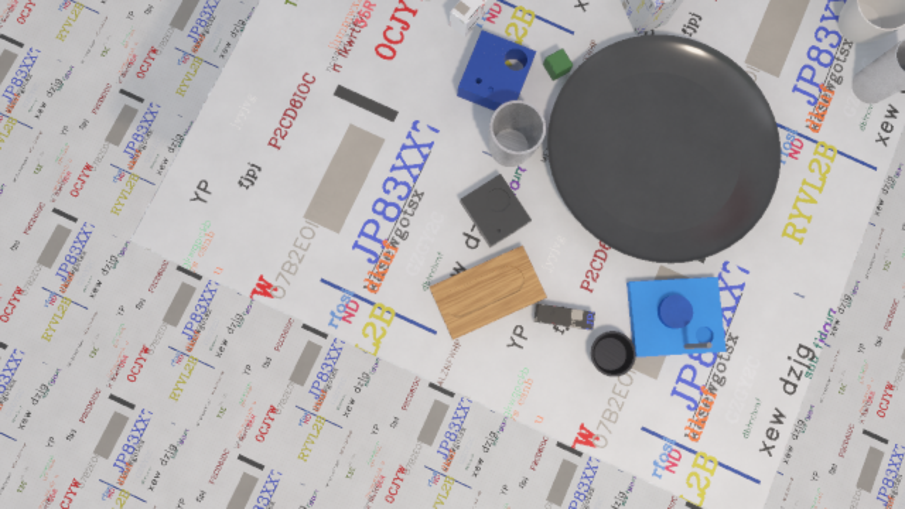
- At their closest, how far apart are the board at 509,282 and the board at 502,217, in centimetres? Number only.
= 1.3
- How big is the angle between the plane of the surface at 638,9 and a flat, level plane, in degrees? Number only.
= 90
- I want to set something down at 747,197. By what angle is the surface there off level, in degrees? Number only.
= 23
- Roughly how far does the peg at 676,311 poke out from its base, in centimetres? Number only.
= 1.0
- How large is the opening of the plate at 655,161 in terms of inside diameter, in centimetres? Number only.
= 26.8
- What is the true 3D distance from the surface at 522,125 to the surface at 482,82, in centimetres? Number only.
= 6.6
